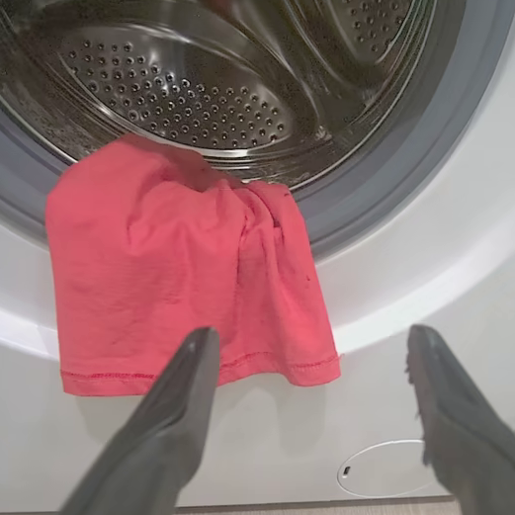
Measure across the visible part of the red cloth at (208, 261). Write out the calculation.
Physical span ≈ 15.7 cm
Endpoints: (52, 269), (312, 256)
Span in the image = √((312 − 52)² + (269 − 256)²) = 260 px
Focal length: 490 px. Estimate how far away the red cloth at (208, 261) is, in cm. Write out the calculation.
Depth = focal length × physical span ÷ span in the image = 490 × 15.7 ÷ 260 = 29.6 cm
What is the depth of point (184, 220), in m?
0.313
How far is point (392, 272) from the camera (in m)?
0.344
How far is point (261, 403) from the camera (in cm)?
39.3
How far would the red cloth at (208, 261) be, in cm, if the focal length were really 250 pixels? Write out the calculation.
Depth = focal length × physical span ÷ span in the image = 250 × 15.7 ÷ 260 = 15.1 cm
